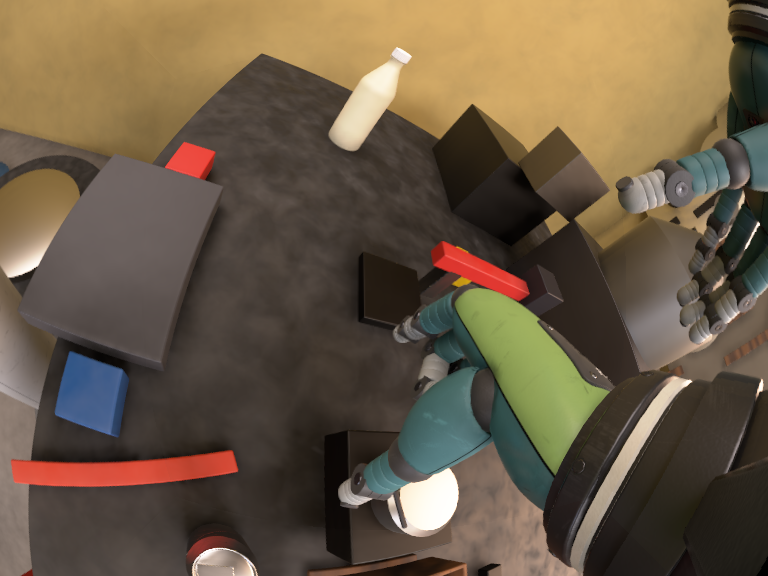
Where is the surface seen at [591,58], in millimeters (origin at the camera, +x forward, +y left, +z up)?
(826, -868, 960)

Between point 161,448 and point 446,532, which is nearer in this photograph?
point 161,448

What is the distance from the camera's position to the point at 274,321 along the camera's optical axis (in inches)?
12.24

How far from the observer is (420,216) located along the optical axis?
57.7 cm

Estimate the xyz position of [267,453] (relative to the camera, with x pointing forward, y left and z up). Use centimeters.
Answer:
(23.8, 10.5, -15.0)

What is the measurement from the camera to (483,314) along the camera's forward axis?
0.366ft

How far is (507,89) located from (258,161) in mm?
1111

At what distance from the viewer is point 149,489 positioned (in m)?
0.16

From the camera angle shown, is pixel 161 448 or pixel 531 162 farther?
pixel 531 162

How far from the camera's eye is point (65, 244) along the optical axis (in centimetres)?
17.8

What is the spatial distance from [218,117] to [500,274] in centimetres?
50.9

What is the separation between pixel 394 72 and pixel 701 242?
502mm

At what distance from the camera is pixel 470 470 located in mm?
343

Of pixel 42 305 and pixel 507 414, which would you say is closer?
pixel 507 414

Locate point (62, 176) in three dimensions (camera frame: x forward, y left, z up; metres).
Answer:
(0.679, 1.270, 0.440)

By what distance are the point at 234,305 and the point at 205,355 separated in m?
0.06

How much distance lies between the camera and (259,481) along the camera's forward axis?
0.22m

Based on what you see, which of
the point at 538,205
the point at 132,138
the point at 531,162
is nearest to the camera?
the point at 531,162

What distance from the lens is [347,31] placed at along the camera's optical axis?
82.3 cm

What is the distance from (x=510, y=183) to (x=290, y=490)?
0.64 m

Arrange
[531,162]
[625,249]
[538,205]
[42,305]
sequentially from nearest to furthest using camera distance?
1. [42,305]
2. [625,249]
3. [531,162]
4. [538,205]

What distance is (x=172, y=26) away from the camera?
0.66m

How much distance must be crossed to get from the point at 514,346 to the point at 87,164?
1592 mm
